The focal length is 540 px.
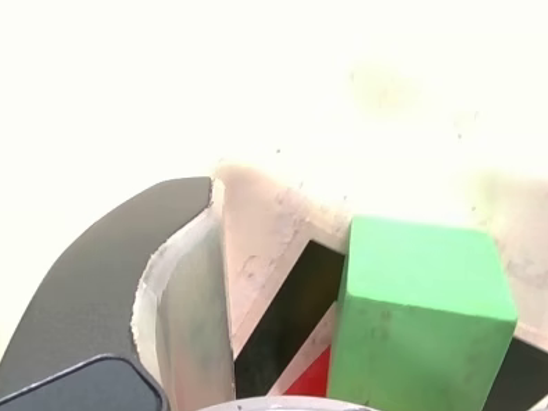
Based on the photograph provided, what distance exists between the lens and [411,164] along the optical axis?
160 millimetres

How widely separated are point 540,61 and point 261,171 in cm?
7.8

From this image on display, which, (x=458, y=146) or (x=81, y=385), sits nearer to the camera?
(x=81, y=385)

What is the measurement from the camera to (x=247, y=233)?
0.18 metres

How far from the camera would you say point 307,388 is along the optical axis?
0.21m

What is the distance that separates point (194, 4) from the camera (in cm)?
14.7

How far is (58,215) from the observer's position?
187 millimetres

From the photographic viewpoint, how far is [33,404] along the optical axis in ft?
0.21

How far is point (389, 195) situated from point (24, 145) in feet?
0.39

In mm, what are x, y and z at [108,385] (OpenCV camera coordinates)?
(-21, 23, 67)

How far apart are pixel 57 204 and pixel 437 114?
0.13 m

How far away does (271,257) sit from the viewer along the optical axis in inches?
7.14

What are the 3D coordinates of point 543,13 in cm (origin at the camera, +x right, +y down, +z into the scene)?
(6.3, -4.5, 13.8)

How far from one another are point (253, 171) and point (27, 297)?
11.3cm

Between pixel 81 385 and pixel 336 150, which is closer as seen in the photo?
pixel 81 385

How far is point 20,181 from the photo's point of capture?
182 millimetres

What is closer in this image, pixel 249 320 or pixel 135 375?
pixel 135 375
